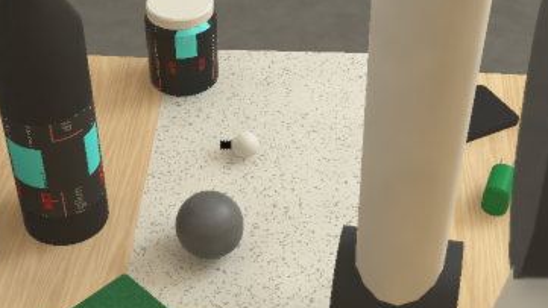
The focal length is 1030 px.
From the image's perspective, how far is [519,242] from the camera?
0.897 feet

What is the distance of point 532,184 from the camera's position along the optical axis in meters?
0.263

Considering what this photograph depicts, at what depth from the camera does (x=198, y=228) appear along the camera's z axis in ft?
3.173

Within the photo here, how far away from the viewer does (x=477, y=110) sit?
1.176 m

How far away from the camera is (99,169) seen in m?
1.002

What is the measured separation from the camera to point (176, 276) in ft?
3.255
